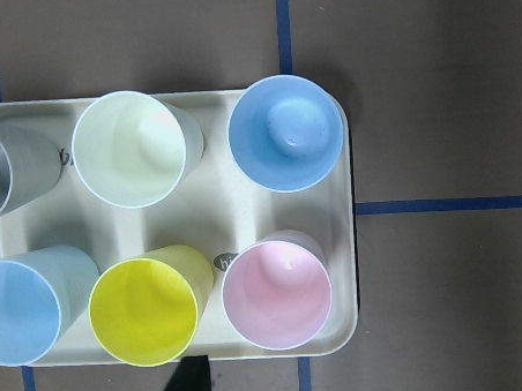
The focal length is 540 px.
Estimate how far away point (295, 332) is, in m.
0.39
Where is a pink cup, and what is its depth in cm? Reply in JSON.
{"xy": [276, 292], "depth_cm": 44.1}
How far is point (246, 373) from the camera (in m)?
0.46
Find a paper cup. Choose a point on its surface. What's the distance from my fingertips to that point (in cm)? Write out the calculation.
Where the fingertips would meet: at (378, 366), depth ≈ 16.0 cm
Paper cup: at (150, 299), depth ≈ 42.6 cm
Forward = object depth − fingertip depth = 42.6 − 16.0 = 26.6 cm
Right of the fingertips ≈ -16.0 cm
Down from the fingertips ≈ 4.2 cm
Total distance = √(forward² + right² + down²) = √(26.6² + (-16.0)² + 4.2²) = 31.3 cm
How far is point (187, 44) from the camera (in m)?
0.42
